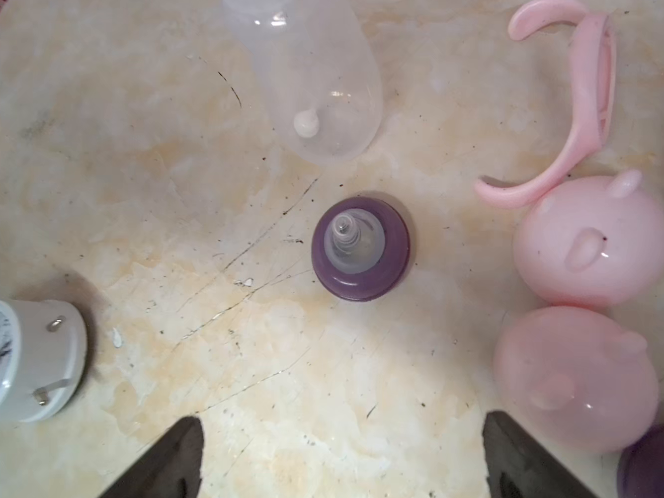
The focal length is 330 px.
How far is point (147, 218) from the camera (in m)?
0.288
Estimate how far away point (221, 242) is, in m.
0.264
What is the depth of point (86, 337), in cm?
27.1
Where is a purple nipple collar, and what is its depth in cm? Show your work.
Pixel: (360, 249)
Endpoints: (360, 196), (360, 301)
Apparent size = 301 - 196 = 105 px
Real size: about 6.5 cm
Distance = focal length * real size / apparent size = 330 * 6.5 / 105 = 20.4 cm
